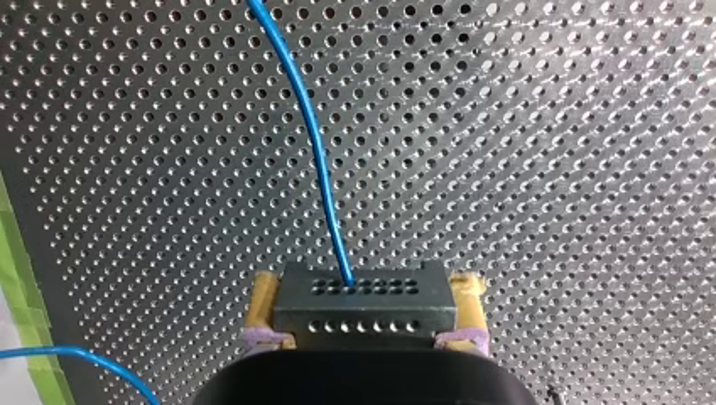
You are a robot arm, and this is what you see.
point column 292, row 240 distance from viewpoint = 480mm
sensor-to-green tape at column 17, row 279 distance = 535mm
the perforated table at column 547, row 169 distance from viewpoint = 423mm
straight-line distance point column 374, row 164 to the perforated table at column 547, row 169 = 145mm
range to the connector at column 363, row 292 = 118mm
